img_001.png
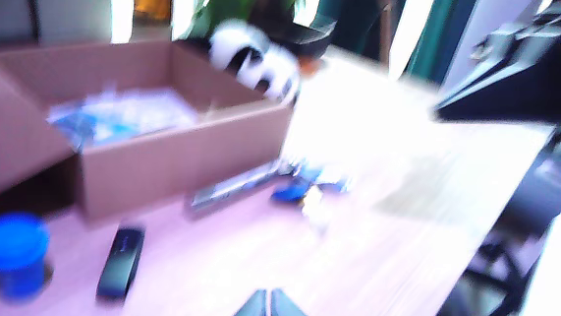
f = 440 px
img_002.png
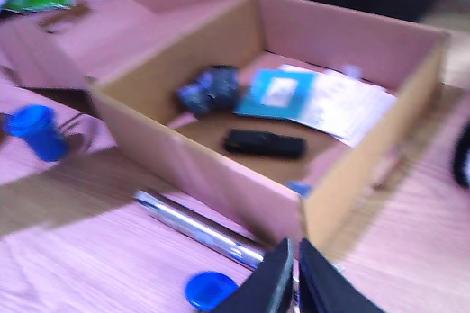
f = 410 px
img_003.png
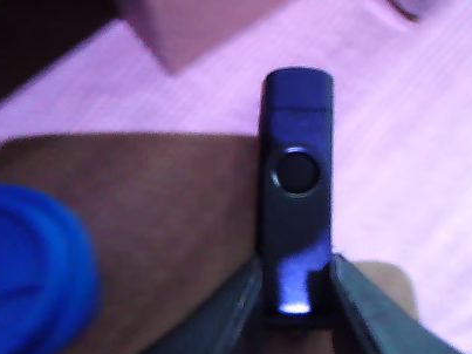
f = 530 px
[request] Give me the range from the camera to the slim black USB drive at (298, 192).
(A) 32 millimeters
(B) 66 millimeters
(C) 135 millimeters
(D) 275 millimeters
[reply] C
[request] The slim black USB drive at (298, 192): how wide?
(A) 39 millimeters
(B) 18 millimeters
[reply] B
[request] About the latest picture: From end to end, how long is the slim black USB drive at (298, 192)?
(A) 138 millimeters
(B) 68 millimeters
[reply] B
